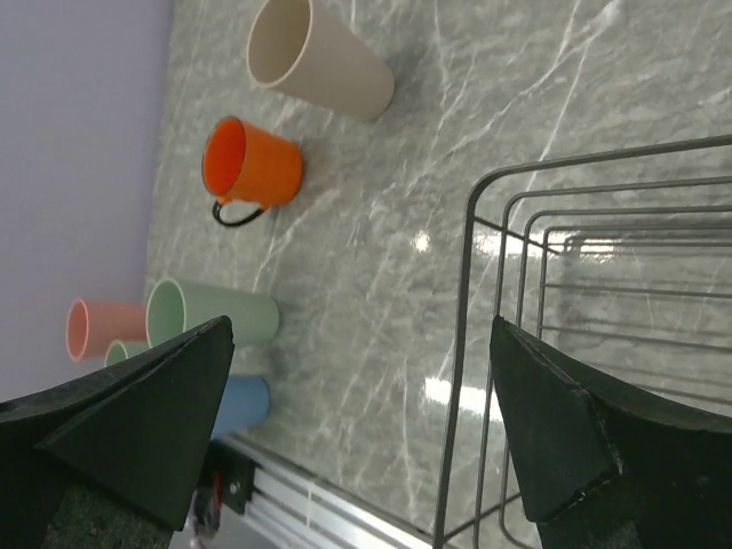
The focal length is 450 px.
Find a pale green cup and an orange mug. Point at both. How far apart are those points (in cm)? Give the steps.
Pale green cup: at (168, 305), depth: about 50.4 cm
Orange mug: at (249, 165), depth: about 47.7 cm
Offset in the image plane: about 18.1 cm
Depth offset = 50.4 - 47.7 = 2.7 cm
Distance = sqrt(offset in the image plane^2 + depth offset^2) = sqrt(18.1^2 + 2.7^2) = 18.3 cm
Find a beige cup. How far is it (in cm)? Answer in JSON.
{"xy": [305, 56], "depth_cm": 35.9}
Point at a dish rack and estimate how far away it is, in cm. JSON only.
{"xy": [611, 269], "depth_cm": 31.8}
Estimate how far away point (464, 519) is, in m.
0.374
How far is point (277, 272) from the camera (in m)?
0.558
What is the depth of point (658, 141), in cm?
30.5
